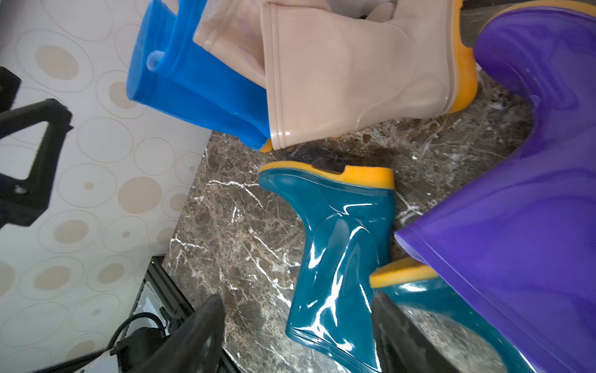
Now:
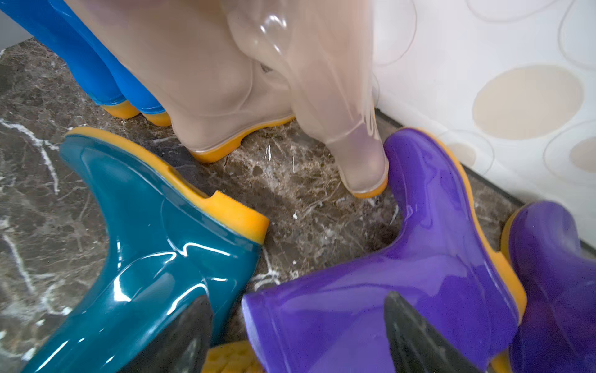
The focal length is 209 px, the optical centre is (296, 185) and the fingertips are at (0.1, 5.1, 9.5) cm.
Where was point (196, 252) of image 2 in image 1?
[352, 209]
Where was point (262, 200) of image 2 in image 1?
[380, 158]
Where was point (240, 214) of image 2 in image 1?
[368, 174]
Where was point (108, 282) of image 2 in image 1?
[311, 242]
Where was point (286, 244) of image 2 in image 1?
[415, 183]
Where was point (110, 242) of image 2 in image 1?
[302, 220]
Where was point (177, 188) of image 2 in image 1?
[322, 175]
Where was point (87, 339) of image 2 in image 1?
[315, 273]
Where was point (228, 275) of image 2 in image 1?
[377, 217]
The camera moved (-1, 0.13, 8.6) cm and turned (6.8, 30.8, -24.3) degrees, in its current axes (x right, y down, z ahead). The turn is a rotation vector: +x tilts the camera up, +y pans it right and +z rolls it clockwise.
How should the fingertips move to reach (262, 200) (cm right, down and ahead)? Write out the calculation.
Match in image 1: (380, 158)
Lens distortion: small
Without the rotation = (380, 158) rotated by (-6.8, -30.8, 24.3) degrees = (265, 195)
Parallax in y = 195 - 200 = -5 px, too small to triangulate
Estimated depth ~ 29.5 cm
Right of the camera = (x - centre x) * depth / focal length = (262 - 296) * 29.5 / 209 = -4.8 cm
Down from the camera = (y - centre y) * depth / focal length = (200 - 185) * 29.5 / 209 = 2.1 cm
Offset = (right, down, depth) - fingertips = (-4.8, 2.1, 29.5) - (0.1, 5.1, 9.5) = (-4.9, -3.0, 20.0) cm
If I closed now, would that point be between the fingertips? no
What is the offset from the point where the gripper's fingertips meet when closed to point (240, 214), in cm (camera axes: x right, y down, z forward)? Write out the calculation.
Match in image 1: (368, 174)
Lens distortion: small
Without the rotation = (368, 174) rotated by (-6.8, -30.8, 24.3) degrees = (249, 205)
Parallax in x = 249 - 240 = 9 px, too small to triangulate
Estimated depth ~ 22.5 cm
Right of the camera = (x - centre x) * depth / focal length = (240 - 296) * 22.5 / 209 = -6.0 cm
Down from the camera = (y - centre y) * depth / focal length = (214 - 185) * 22.5 / 209 = 3.1 cm
Offset = (right, down, depth) - fingertips = (-6.0, 3.1, 22.5) - (0.1, 5.1, 9.5) = (-6.1, -2.0, 13.0) cm
If I closed now, would that point be between the fingertips? no
